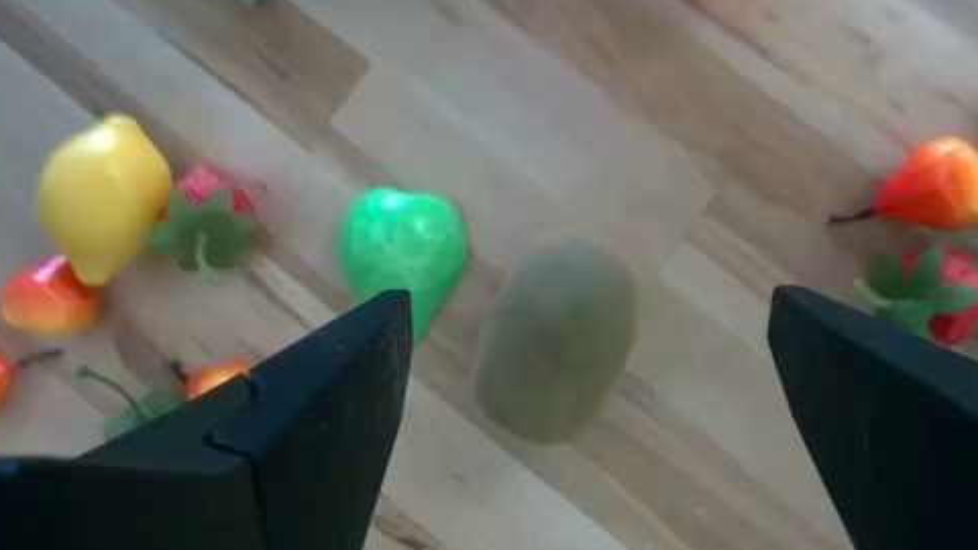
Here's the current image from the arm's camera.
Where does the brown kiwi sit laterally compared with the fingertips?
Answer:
left by 0.4 cm
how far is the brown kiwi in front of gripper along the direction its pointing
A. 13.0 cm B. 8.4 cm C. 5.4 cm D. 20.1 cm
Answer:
B.
